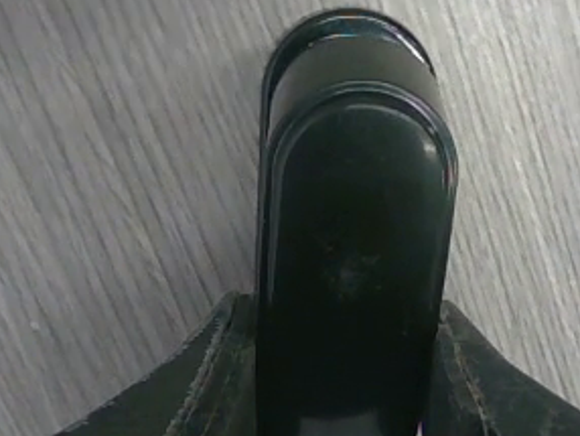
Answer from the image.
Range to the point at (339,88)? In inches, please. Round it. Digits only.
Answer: 4
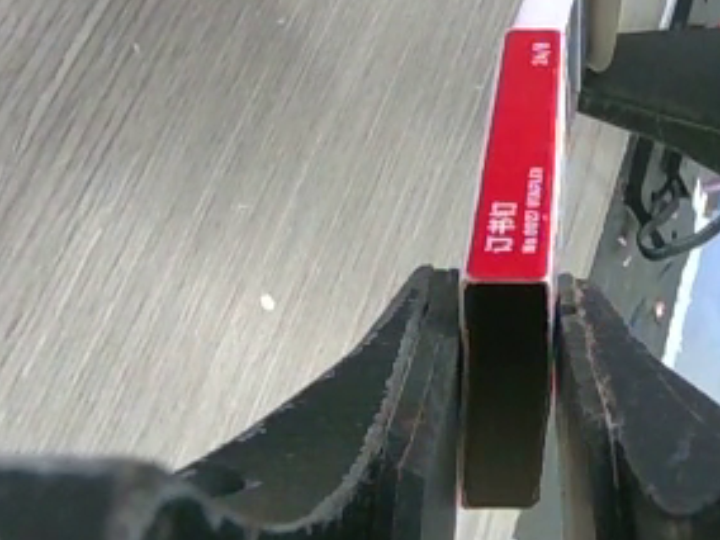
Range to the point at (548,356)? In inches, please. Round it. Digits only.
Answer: 5
